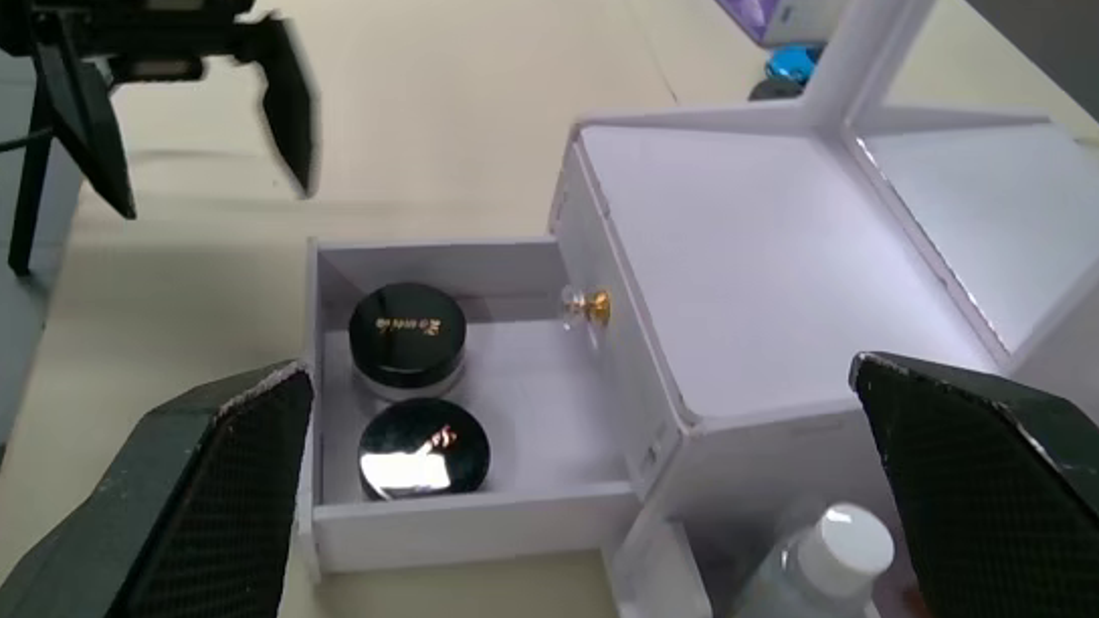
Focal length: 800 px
Could you estimate how far the gold knob at (588, 307) is from the camera?
A: 12.2 inches B: 1.6 inches C: 6.2 inches D: 3.2 inches
Answer:
A
Could you estimate how far the white cap at (845, 550) is from the camera?
A: 2.6 inches B: 1.4 inches C: 4.9 inches D: 9.2 inches
Answer:
D
Could you estimate how far the black compact at (423, 449) is from the camera?
A: 19.4 inches B: 12.3 inches
Answer:
B
So how far is the gold knob at (588, 307) from the black compact at (423, 449)?
A: 1.5 inches B: 3.4 inches C: 0.7 inches D: 0.3 inches
Answer:
B
Not the length, the width: how wide is the white cap at (845, 550)?
A: 1.1 inches B: 0.6 inches
Answer:
A
